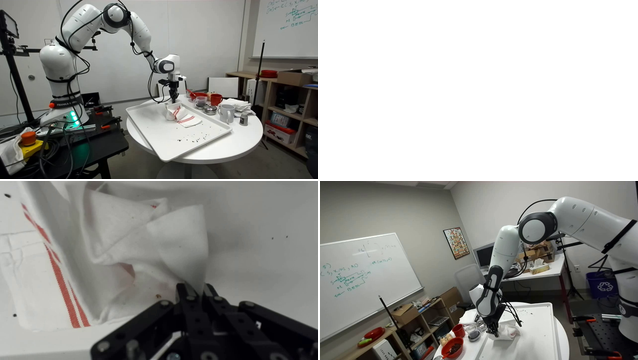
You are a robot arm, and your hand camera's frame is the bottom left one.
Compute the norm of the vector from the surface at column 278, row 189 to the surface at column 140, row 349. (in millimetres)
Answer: It's about 227 millimetres.
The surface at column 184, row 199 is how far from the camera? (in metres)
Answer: Roughly 0.212 metres from the viewpoint.
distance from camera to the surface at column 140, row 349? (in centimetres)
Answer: 8.7 centimetres, roughly.
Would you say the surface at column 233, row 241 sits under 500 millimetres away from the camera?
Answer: Yep
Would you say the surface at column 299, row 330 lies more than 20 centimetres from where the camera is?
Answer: Nope
